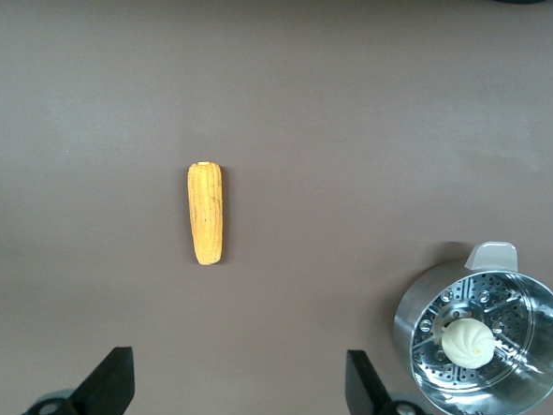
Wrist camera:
TCP lateral offset to the steel steamer basket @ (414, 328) ... 9.0 inches right
end effector advance needed to reach the steel steamer basket ... 13.5 inches
